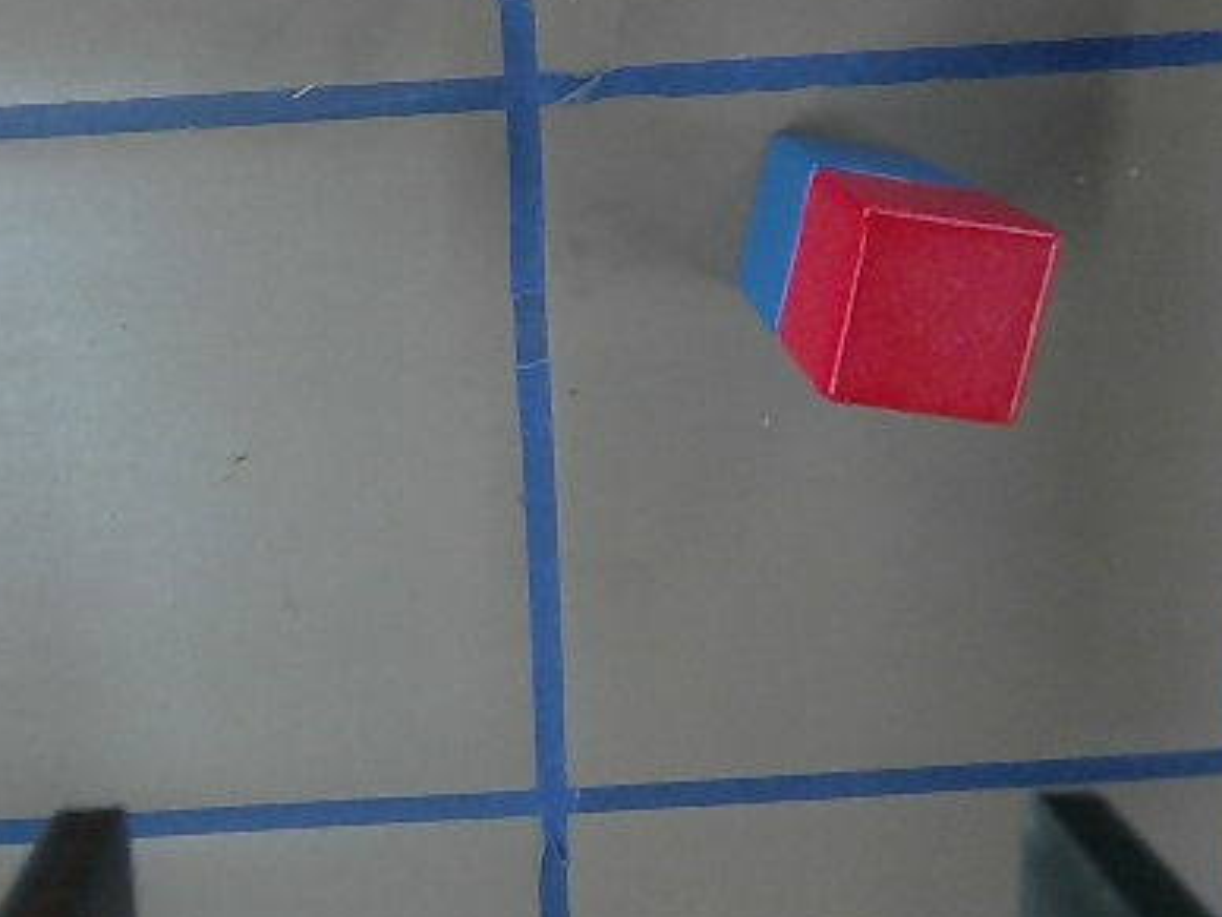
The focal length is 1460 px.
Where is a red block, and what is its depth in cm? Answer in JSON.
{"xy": [918, 288], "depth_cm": 34.6}
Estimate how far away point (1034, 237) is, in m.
0.34
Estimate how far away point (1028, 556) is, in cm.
47.0
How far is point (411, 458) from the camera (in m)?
0.46
